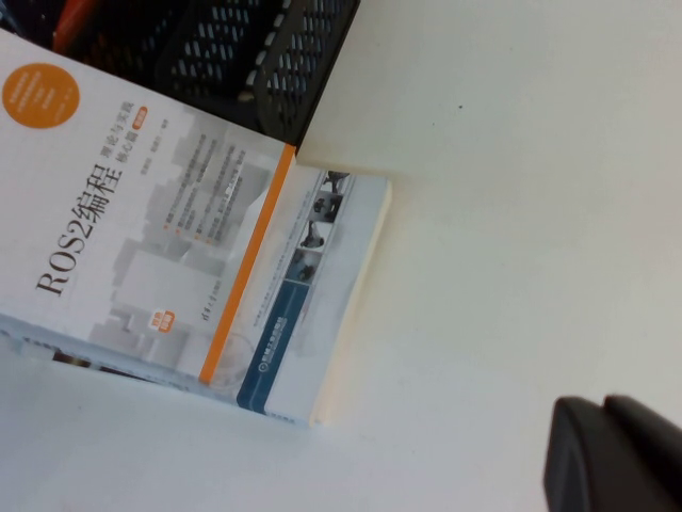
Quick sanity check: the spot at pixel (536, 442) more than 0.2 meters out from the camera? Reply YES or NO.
YES
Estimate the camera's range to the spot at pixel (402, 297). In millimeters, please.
I'd estimate 473 millimeters.
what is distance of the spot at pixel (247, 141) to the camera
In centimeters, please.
45.5 centimeters or so.
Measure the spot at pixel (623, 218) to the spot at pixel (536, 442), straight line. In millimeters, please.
Approximately 178 millimeters.
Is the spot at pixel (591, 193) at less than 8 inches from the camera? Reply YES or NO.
NO
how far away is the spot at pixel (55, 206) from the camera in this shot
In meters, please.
Approximately 0.407 meters.
